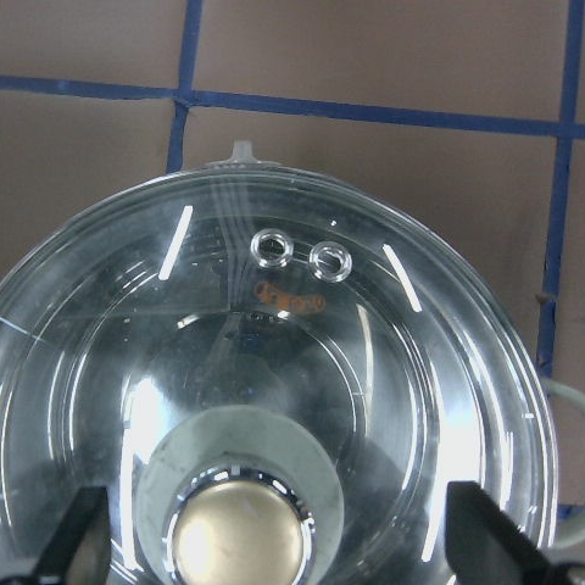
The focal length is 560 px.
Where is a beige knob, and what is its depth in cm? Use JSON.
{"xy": [238, 533], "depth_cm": 15.7}
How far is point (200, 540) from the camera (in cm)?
15.7
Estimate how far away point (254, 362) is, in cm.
23.2
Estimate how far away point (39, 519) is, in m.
0.23
